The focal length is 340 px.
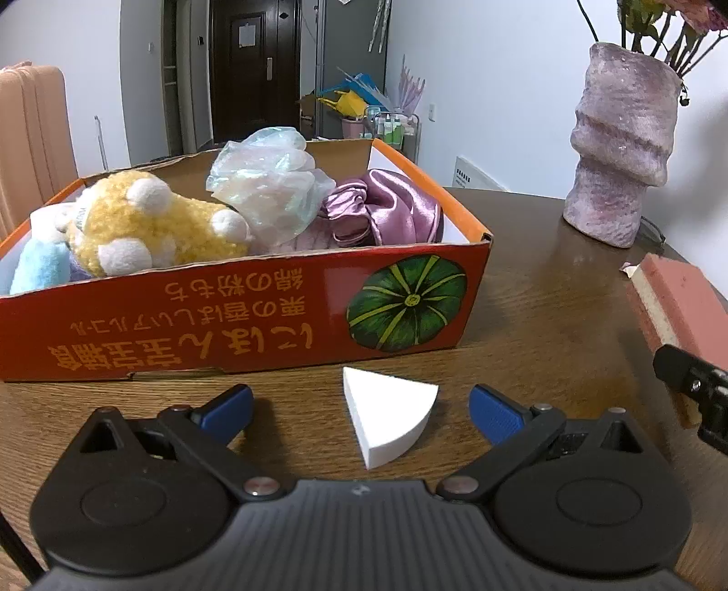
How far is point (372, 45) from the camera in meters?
2.14

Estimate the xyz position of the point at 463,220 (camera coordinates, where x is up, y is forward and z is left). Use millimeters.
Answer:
(44, 170, -53)

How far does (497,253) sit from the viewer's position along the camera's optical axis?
0.941ft

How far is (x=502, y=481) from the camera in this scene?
0.06m

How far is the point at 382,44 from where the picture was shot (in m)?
2.14

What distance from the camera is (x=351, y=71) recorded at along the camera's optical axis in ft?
7.44

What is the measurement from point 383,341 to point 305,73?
15.113 feet

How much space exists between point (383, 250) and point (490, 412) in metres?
0.08

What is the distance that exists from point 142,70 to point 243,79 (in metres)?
1.96

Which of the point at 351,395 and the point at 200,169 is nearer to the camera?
the point at 351,395

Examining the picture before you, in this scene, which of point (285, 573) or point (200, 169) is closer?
point (285, 573)

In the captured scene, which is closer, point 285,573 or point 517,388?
point 285,573

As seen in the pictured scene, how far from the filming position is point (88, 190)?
0.363 feet

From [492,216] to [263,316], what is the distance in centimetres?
30.1

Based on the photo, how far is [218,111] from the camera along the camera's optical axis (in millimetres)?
3703

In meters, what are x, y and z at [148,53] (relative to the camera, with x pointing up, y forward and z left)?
(2.094, 1.831, 1.795)

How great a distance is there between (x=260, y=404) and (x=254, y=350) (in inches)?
1.06

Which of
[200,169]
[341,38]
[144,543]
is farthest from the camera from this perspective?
[341,38]

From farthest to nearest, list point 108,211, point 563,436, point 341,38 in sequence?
point 341,38 → point 108,211 → point 563,436

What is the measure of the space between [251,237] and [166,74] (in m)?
3.71

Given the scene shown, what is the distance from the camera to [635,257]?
1.044ft

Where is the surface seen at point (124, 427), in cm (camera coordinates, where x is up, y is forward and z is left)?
(-3.4, 7.2, 6.5)

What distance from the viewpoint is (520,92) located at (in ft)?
2.53
